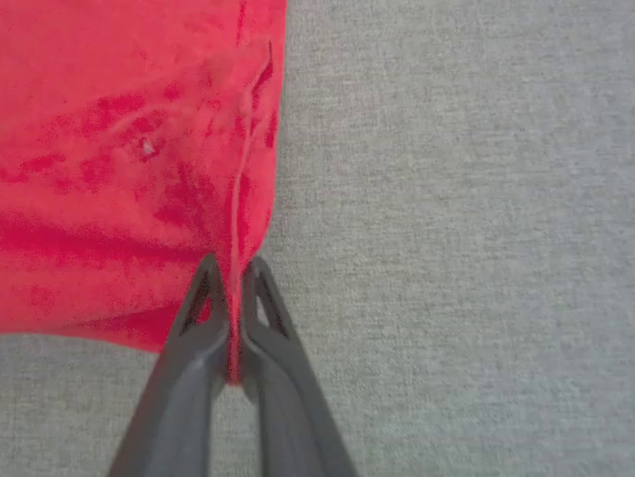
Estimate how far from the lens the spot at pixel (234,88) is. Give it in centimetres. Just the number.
15.0
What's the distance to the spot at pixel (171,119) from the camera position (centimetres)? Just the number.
14.7
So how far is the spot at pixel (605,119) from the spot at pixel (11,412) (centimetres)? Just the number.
23.1
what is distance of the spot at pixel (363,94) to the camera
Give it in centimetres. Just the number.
17.4
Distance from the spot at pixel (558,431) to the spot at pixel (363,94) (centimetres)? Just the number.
12.4
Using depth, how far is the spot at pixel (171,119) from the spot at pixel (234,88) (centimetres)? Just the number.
2.4
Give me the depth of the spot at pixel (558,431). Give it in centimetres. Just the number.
15.1
